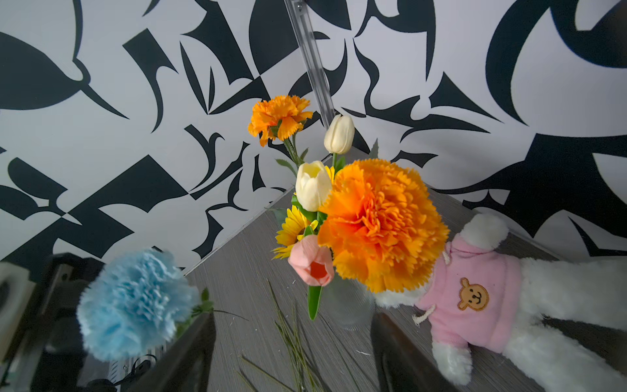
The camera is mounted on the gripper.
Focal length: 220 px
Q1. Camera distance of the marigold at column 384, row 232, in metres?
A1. About 0.117 metres.

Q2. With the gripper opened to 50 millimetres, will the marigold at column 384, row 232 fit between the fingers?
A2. no

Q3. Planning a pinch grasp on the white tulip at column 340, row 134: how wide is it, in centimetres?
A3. Roughly 3.3 centimetres.

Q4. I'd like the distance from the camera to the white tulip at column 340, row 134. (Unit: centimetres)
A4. Its depth is about 25.6 centimetres.

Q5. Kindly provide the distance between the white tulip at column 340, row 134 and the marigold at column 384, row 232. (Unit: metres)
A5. Straight line: 0.163 metres.

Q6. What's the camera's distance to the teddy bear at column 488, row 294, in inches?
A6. 11.0 inches, roughly.

